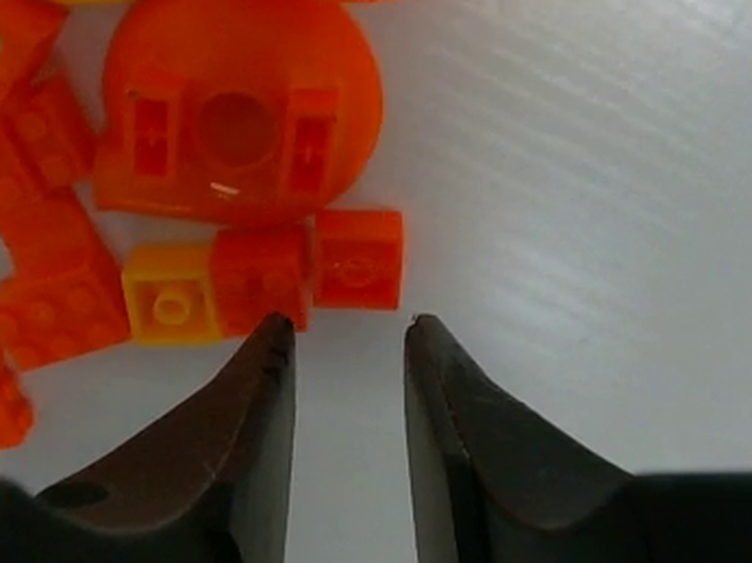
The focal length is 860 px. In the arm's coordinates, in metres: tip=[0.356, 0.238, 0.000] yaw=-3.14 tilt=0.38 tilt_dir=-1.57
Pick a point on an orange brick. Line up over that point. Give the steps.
Orange brick: at (259, 270)
Going straight down, the gripper lands at: (349, 304)
Offset right in the image ≈ -0.015 m
Offset up in the image ≈ 0.009 m
Image right, in the arm's axes = (cos(yaw), sin(yaw)) = (cos(-3.14), sin(-3.14)) = (-1.000, -0.002)
Image up, in the arm's axes = (-sin(yaw), cos(yaw)) = (0.002, -1.000)
Move = offset right × image right + offset up × image up = -0.015 × (-1.000, -0.002) + 0.009 × (0.002, -1.000) = (0.015, -0.009) m
New position = tip + move = (0.356, 0.238) + (0.015, -0.009) = (0.371, 0.229) m
Length of the move = √(0.015² + (-0.009)²) = 0.017 m
Lined up already (within 0.02 m)? 0.017 < 0.02, so yes
